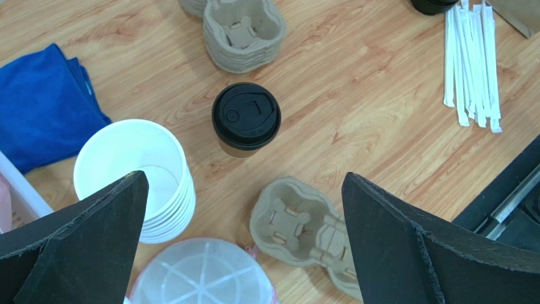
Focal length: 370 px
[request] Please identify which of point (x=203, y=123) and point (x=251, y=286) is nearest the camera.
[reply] point (x=251, y=286)
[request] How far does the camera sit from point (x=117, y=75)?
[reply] approx. 55.2 cm
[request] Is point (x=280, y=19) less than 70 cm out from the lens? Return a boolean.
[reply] true
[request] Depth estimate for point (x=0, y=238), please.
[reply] approx. 7.9 cm
